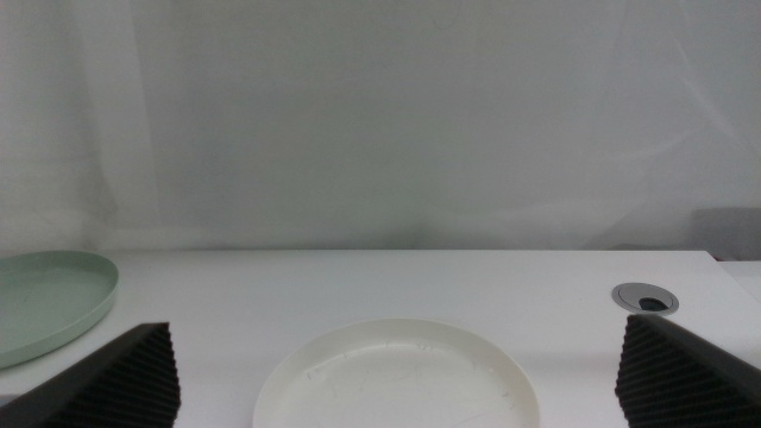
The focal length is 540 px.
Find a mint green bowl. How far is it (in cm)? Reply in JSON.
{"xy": [56, 283], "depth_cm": 56.0}
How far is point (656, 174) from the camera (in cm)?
60.7
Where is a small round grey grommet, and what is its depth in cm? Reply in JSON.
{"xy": [640, 297], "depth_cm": 50.5}
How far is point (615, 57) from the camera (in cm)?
55.3
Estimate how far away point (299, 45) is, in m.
0.537
